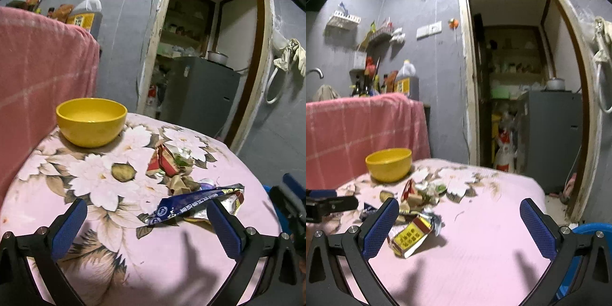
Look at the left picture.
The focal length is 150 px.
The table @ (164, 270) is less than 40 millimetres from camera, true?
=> No.
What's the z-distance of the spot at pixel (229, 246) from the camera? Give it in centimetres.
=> About 6.4 centimetres.
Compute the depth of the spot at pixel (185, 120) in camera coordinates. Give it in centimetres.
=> The spot at pixel (185, 120) sits about 114.8 centimetres away.
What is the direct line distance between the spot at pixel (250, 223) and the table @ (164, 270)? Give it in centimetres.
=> ~15.2 centimetres
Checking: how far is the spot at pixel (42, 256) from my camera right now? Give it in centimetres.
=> Looks like 3.8 centimetres.
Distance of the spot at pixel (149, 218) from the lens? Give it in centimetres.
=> About 14.9 centimetres from the camera.
